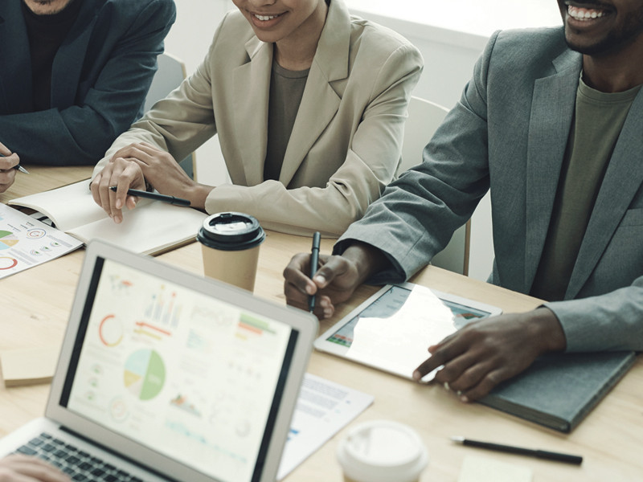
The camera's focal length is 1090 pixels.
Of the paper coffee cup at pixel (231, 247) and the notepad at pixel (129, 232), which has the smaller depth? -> the paper coffee cup
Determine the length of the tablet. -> 0.25 meters
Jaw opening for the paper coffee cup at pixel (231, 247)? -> 0.10 meters
